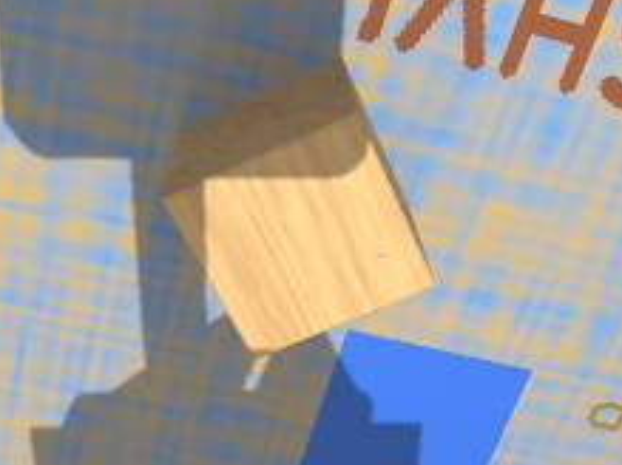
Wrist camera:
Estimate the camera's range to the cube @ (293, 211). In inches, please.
7.2 in
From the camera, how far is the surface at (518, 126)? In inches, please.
8.8 in
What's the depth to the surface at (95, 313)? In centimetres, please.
24.2 cm
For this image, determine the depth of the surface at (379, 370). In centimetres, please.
25.4 cm
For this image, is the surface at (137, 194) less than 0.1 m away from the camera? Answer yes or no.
No
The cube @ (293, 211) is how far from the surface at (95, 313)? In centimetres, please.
8.4 cm
